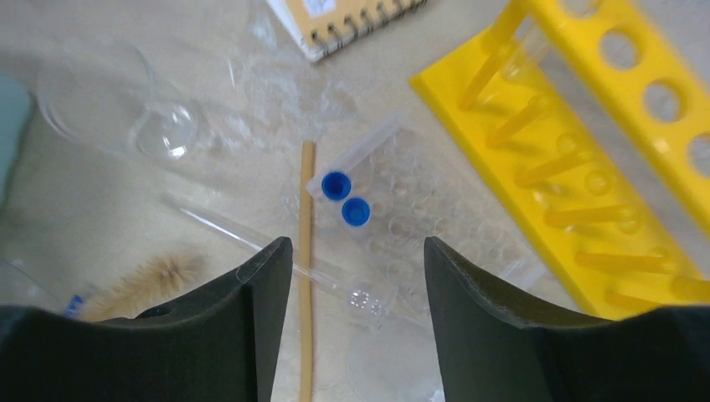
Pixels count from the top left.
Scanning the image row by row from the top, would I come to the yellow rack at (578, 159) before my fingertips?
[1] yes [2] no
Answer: 1
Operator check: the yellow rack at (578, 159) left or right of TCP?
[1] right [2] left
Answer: 1
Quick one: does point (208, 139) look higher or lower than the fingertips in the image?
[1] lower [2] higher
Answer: 2
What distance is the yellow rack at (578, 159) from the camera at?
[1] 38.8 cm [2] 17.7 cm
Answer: 2
